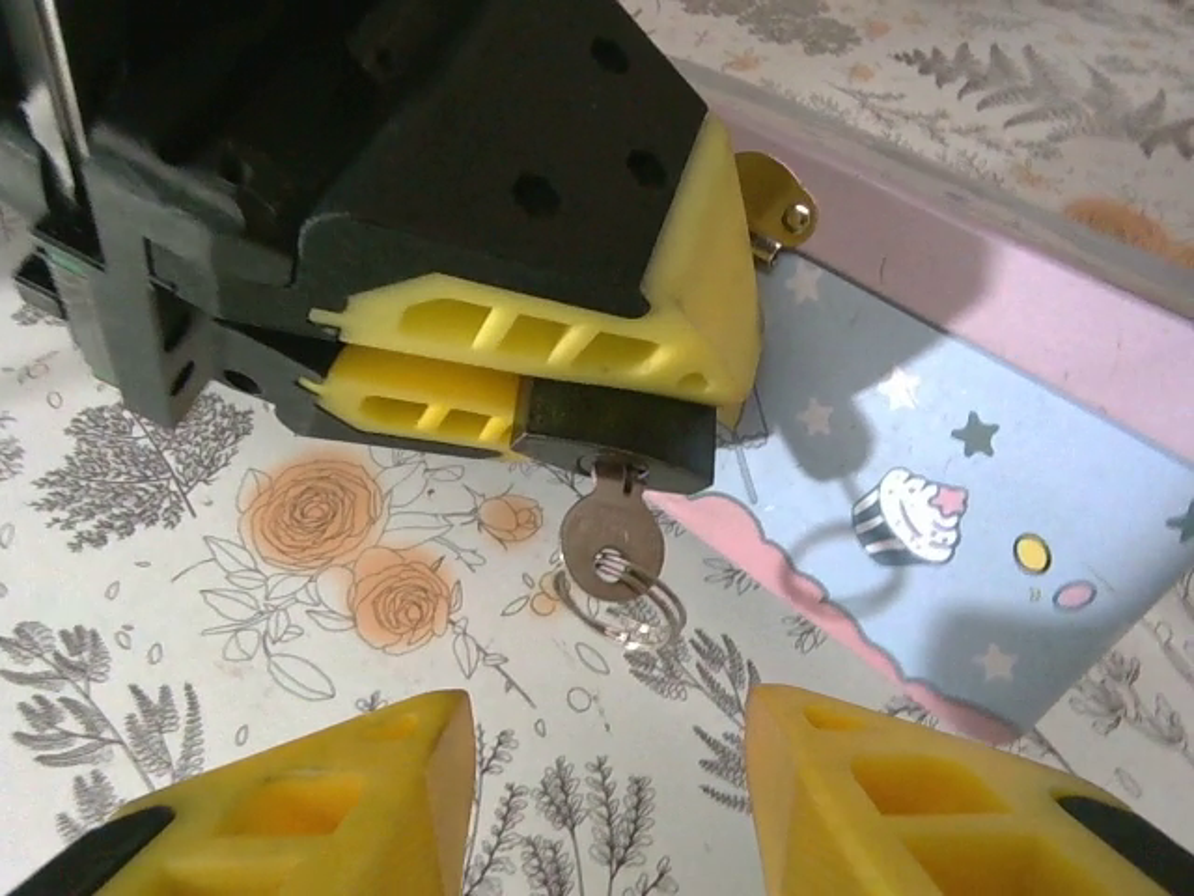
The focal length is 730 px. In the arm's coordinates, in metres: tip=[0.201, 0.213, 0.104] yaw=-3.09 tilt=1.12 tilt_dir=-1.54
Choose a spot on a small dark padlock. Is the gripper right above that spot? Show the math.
Small dark padlock: pixel (616, 443)
Where the gripper would land: (593, 856)
Offset right in the picture: about 0.001 m
Offset up in the picture: about 0.035 m
Picture right, in the arm's axes = (cos(yaw), sin(yaw)) = (cos(-3.09), sin(-3.09)) = (-0.999, -0.052)
Picture up, in the arm's axes = (-sin(yaw), cos(yaw)) = (0.052, -0.999)
Move = offset right * picture right + offset up * picture up = 0.001 * (-0.999, -0.052) + 0.035 * (0.052, -0.999) = (0.001, -0.035) m
Goal = tip + move = (0.201, 0.213) + (0.001, -0.035) = (0.202, 0.178) m
Length of the move = sqrt(0.001^2 + (-0.035)^2) = 0.035 m
Lined up (within 0.02 m)? 0.035 >= 0.02, so no
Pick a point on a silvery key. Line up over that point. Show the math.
Silvery key: pixel (607, 542)
Where the gripper would land: (593, 856)
Offset right in the picture: about 0.000 m
Offset up in the picture: about 0.025 m
Picture right, in the arm's axes = (cos(yaw), sin(yaw)) = (cos(-3.09), sin(-3.09)) = (-0.999, -0.052)
Picture up, in the arm's axes = (-sin(yaw), cos(yaw)) = (0.052, -0.999)
Move = offset right * picture right + offset up * picture up = 0.000 * (-0.999, -0.052) + 0.025 * (0.052, -0.999) = (0.001, -0.025) m
Goal = tip + move = (0.201, 0.213) + (0.001, -0.025) = (0.202, 0.188) m
Length of the move = sqrt(0.001^2 + (-0.025)^2) = 0.025 m
Lined up already (within 0.02 m)? 0.025 >= 0.02, so no
